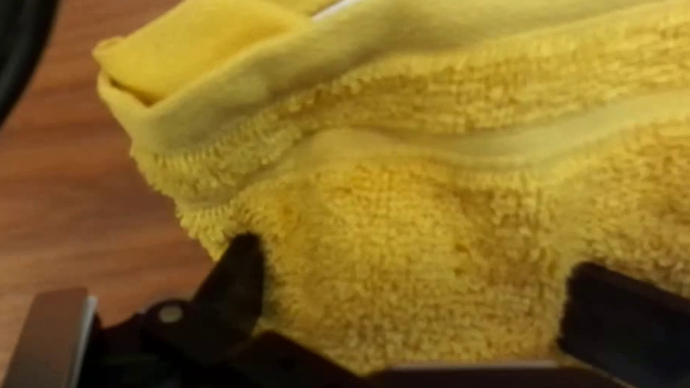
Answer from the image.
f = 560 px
camera range to the point at (135, 204) ... 17.0 centimetres
farther target (the point at (48, 111), the point at (180, 342)) ... the point at (48, 111)
the point at (305, 384) camera range ... 8.4 centimetres
estimated depth of the point at (147, 209) ... 17.0 centimetres
depth of the point at (238, 269) ... 12.9 centimetres
the point at (87, 143) depth estimate ... 17.1 centimetres
